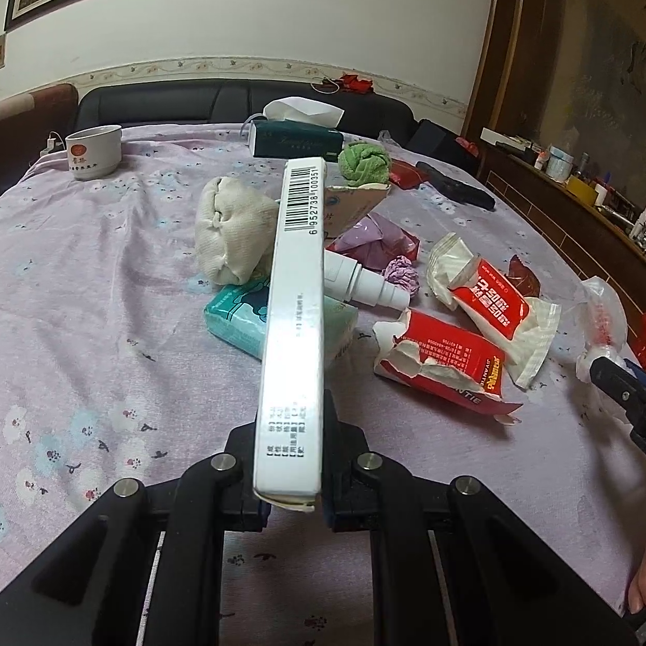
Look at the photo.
Which statement about distance from the camera is true: the teal tissue pack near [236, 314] is nearer or the white mug is nearer?

The teal tissue pack is nearer.

Does dragging the white mug leftward take it away from the middle of the image?

Yes.

Which horizontal direction in the image must a gripper holding the white mug go to deliver it to the teal tissue pack, left or right?

Right.

If y increases upward from the bottom of the image, is the y of the teal tissue pack minus the y of the white mug negative or positive?

Negative.

If both were the same real size, which would look smaller in the photo: the teal tissue pack or the white mug?

The white mug.

